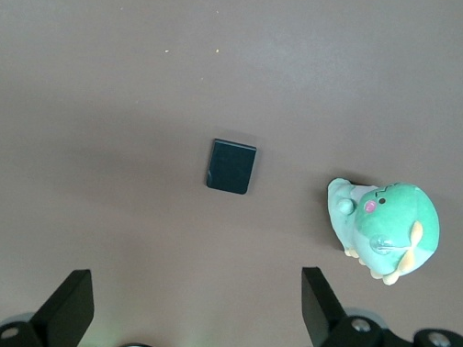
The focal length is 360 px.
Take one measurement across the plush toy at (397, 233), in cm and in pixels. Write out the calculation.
Actual size: about 15.7 cm
Opposite edges: (333, 229), (439, 236)
Apparent size = sqrt((439 - 333)^2 + (236 - 229)^2) = 106 px
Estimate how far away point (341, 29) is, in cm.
56.4
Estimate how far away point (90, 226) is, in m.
0.64
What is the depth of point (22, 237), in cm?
64.8
